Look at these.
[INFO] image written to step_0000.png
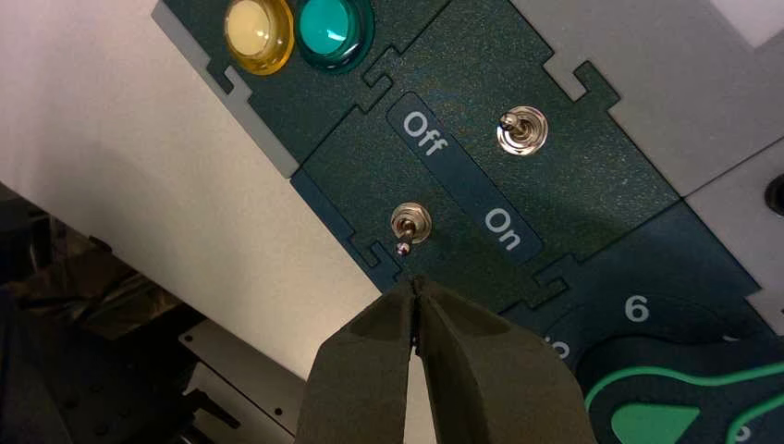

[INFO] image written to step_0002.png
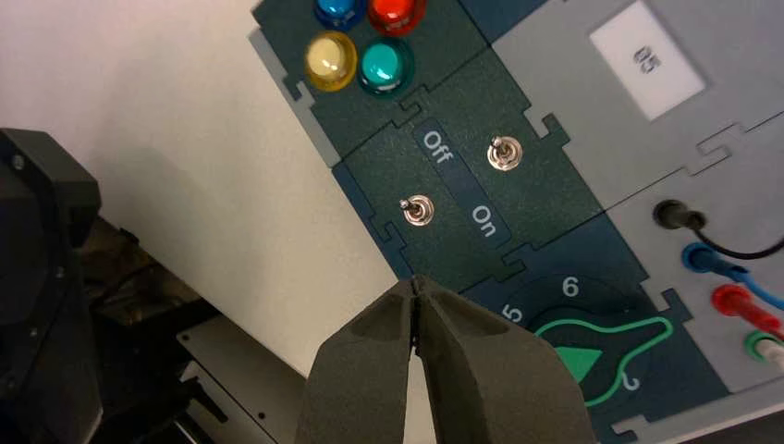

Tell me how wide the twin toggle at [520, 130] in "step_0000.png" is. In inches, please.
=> 0.7 inches
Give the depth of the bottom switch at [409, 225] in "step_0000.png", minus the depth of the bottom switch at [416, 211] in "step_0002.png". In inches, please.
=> -2.3 inches
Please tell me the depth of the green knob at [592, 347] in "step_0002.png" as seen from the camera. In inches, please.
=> 7.0 inches
